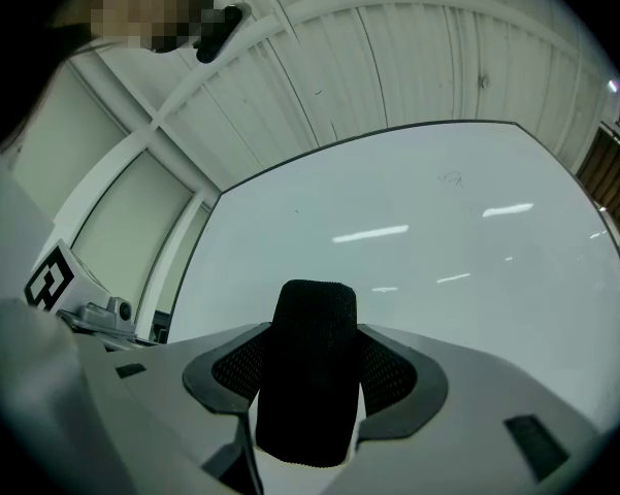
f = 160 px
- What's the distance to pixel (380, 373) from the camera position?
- 2.5 inches
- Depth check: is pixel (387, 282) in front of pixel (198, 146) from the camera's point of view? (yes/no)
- yes
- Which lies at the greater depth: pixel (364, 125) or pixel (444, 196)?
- pixel (364, 125)
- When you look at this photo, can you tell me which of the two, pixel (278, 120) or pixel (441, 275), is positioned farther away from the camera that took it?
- pixel (278, 120)
